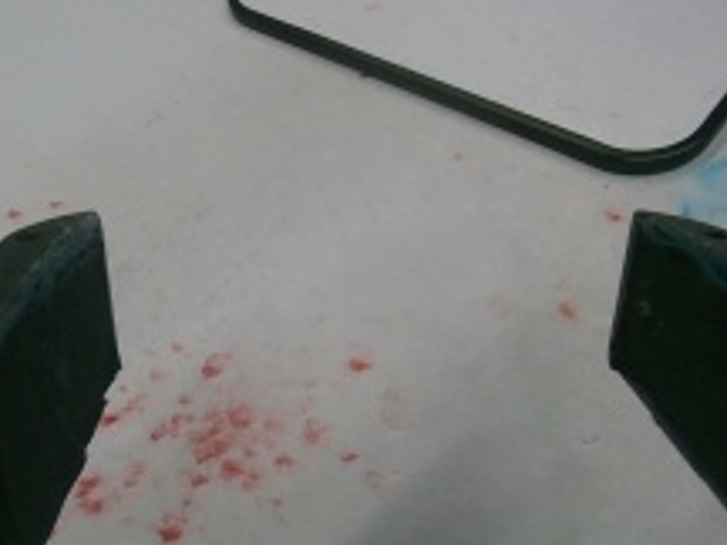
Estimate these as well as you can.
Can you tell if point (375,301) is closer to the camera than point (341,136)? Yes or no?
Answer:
Yes
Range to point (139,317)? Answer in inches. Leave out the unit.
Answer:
6.7
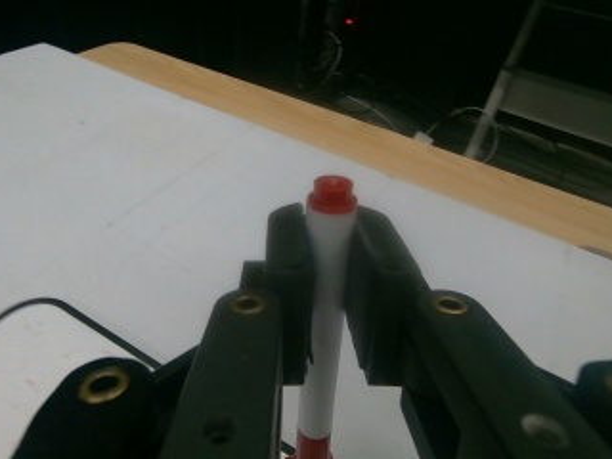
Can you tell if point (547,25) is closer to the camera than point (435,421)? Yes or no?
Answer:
No
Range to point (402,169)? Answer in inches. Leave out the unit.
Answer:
13.7
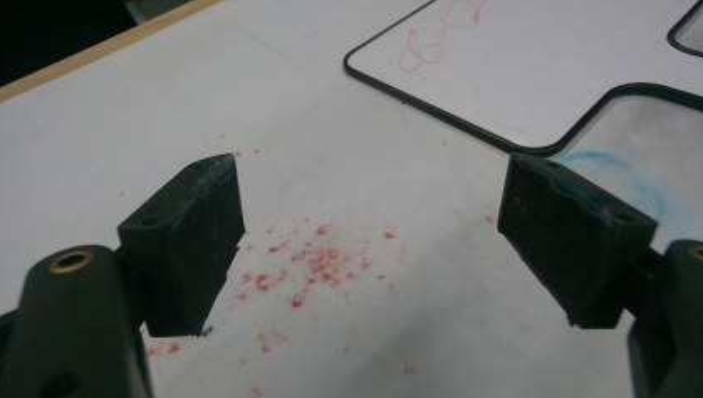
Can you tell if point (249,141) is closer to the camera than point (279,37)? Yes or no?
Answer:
Yes
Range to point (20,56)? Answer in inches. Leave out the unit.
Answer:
53.1
